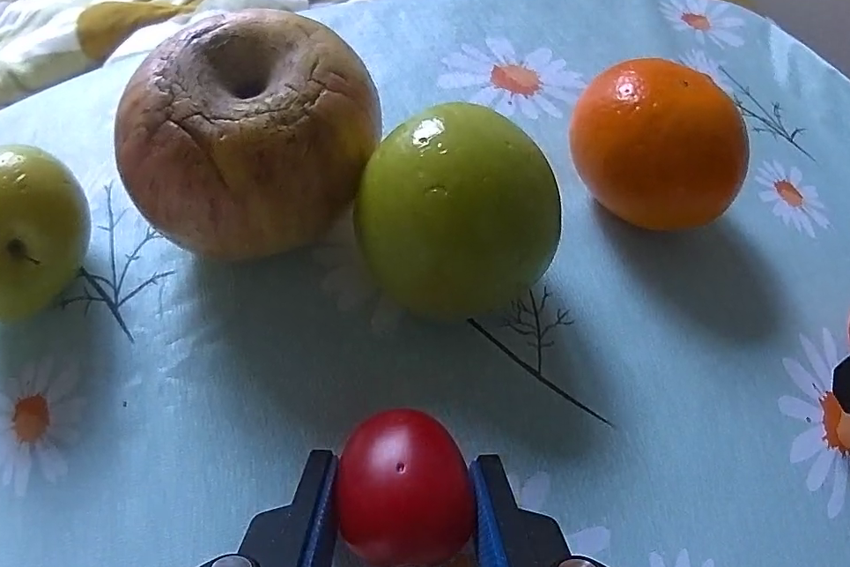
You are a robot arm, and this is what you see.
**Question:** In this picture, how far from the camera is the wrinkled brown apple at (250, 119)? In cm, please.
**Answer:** ~11.2 cm

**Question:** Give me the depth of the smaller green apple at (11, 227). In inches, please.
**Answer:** ~4.6 in

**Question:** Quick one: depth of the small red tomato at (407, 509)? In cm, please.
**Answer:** ~10.2 cm

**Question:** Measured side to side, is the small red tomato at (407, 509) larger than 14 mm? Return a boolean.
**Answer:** true

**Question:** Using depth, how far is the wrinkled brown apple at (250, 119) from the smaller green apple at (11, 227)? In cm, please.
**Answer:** ~7.5 cm

